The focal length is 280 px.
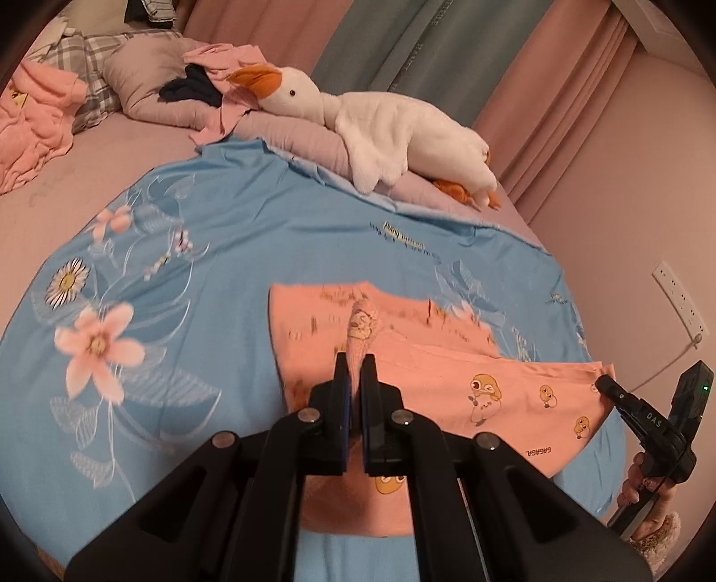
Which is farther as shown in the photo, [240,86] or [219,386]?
[240,86]

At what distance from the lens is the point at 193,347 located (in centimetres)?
21.4

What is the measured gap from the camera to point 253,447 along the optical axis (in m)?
0.066

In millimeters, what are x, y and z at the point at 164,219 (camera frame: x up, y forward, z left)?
(96, 283, 253)

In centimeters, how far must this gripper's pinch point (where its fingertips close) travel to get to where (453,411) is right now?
6.8

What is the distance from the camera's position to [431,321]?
1.266 feet

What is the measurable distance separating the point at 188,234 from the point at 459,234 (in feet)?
1.938

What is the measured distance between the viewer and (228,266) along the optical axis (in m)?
0.291

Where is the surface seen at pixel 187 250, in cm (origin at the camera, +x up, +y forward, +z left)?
(5.0, 27.3, 20.0)

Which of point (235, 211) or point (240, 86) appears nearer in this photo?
point (235, 211)

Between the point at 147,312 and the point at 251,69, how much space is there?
0.557m

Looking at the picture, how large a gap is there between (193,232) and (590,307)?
1.577m

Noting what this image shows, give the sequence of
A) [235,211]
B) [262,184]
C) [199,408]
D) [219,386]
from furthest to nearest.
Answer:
[262,184]
[235,211]
[219,386]
[199,408]

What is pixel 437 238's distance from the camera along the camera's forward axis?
60.4cm

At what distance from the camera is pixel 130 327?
7.49 inches

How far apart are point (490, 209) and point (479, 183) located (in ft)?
0.709

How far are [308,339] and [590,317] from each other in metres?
1.438

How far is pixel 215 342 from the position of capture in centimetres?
23.0

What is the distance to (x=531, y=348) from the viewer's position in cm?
47.5

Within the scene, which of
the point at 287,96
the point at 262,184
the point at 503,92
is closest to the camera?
the point at 262,184

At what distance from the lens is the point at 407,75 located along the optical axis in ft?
3.147

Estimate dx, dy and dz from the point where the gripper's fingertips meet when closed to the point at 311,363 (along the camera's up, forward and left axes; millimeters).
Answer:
(-30, 115, 44)

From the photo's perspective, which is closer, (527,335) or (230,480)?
(230,480)

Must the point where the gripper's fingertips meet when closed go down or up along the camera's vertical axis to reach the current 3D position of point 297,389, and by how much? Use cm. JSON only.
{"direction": "down", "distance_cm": 4.8}

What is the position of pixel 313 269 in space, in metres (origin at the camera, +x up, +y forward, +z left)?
(0.031, 0.353, 0.060)

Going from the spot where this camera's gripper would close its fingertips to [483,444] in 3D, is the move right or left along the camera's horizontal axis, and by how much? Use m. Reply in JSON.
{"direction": "right", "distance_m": 0.034}

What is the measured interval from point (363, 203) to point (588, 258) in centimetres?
133.1
